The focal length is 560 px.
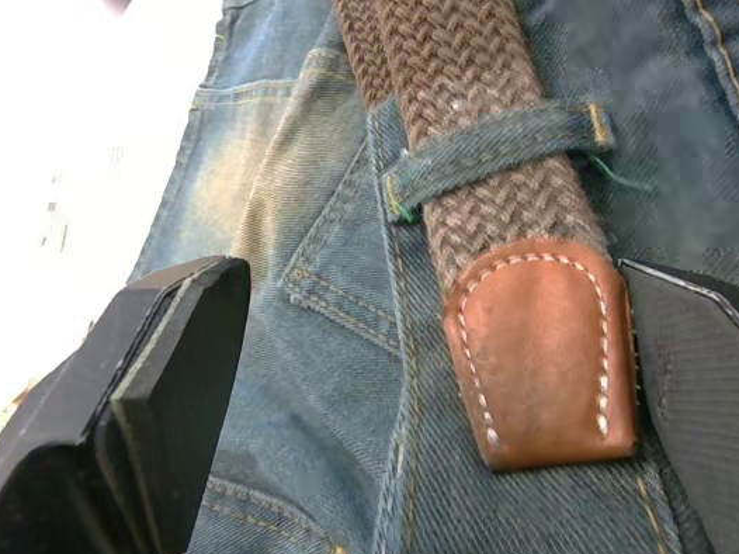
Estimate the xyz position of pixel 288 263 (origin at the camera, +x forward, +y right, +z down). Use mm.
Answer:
(160, -23, -4)

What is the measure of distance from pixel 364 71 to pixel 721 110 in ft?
0.276

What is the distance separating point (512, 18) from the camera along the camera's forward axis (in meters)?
0.120

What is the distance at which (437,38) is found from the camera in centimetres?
12.4

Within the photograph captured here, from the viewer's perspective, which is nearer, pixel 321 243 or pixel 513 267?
pixel 513 267

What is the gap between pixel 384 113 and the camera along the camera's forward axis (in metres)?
0.134

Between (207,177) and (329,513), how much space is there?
0.166m

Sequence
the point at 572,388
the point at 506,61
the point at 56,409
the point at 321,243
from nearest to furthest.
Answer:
the point at 56,409 < the point at 572,388 < the point at 506,61 < the point at 321,243

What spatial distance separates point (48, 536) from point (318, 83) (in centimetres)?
15.1

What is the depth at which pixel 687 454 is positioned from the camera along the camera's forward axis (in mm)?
77

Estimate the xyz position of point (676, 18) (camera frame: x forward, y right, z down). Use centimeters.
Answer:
(10.4, 6.0, -5.0)

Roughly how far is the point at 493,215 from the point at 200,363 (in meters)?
0.057

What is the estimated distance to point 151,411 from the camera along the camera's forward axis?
61mm

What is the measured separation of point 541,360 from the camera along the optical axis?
8.8 cm

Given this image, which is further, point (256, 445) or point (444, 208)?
point (256, 445)

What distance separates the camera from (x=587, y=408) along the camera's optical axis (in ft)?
0.279

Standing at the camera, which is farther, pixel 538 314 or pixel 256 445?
pixel 256 445

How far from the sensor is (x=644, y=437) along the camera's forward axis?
8.5 cm

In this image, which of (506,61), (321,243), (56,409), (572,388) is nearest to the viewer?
(56,409)

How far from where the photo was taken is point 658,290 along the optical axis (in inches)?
3.28

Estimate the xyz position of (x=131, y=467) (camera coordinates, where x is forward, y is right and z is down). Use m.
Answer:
(0.061, -0.026, 0.021)

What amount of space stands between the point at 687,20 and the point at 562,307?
0.063m

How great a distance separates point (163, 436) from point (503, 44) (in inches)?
4.03
